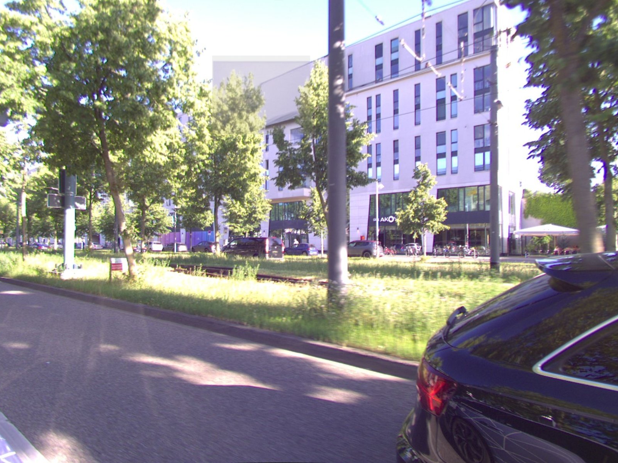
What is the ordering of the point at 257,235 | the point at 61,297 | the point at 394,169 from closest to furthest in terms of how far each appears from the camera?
the point at 61,297, the point at 394,169, the point at 257,235

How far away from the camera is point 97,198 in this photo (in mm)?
36870

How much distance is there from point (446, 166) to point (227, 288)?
35957 mm

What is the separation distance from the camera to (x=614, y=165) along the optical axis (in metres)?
13.1

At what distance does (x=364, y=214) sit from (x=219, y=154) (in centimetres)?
2412

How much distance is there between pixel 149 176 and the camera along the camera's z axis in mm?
28755

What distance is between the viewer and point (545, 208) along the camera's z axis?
46242mm

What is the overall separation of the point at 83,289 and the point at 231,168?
15.8 m

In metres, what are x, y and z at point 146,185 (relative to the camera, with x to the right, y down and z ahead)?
(-12.41, -3.43, 28.59)

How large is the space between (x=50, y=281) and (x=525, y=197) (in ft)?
166

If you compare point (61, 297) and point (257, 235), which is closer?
point (61, 297)

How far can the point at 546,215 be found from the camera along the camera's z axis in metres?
46.2

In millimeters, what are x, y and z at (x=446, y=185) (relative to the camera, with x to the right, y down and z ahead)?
(14177, -4652, 41205)

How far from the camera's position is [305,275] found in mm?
15416

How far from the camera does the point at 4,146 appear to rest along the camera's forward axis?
2250 cm

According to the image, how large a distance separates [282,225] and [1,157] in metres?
35.9

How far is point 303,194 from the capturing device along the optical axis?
50.2 m

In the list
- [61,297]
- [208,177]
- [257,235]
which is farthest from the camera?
[257,235]

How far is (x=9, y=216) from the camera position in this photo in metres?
56.2

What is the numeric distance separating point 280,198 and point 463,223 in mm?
23359

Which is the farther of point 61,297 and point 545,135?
point 545,135

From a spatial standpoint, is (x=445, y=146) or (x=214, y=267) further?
(x=445, y=146)

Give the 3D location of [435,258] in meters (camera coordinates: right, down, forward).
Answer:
(0.67, 0.14, 2.12)
